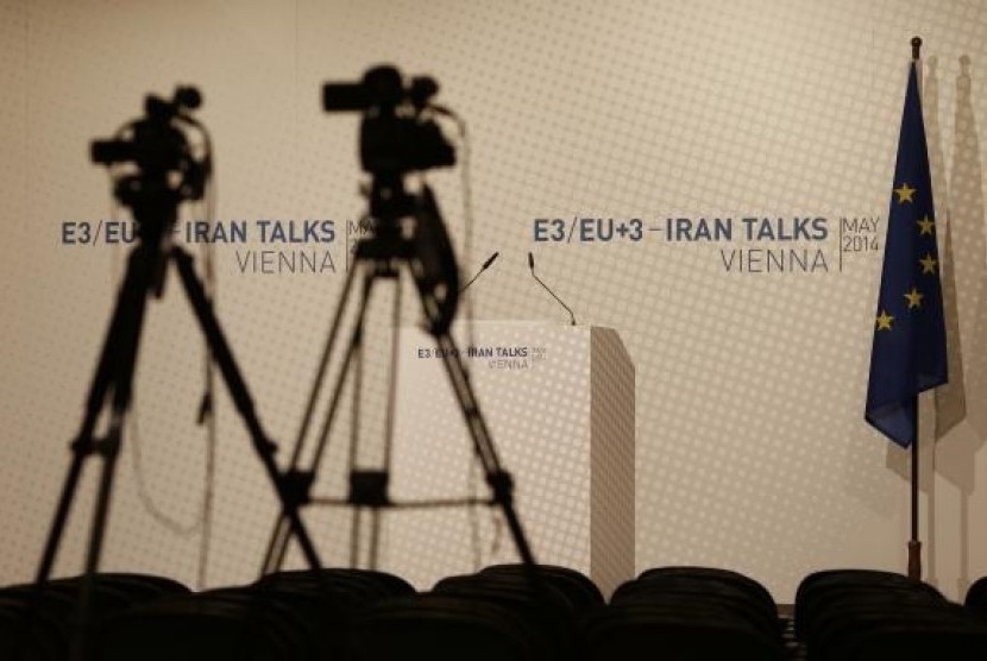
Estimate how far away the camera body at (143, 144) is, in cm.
605.9
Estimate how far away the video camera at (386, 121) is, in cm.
602.3
